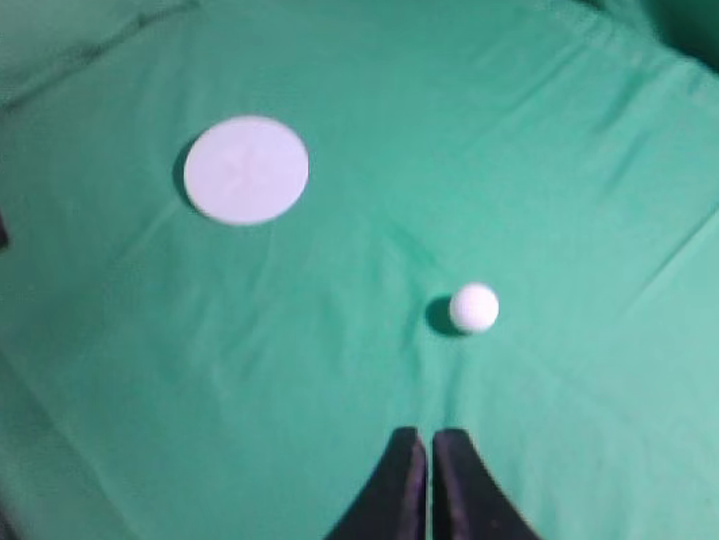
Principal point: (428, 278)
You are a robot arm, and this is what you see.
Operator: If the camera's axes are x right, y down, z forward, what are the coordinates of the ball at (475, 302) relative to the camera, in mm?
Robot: (38, 19, 545)
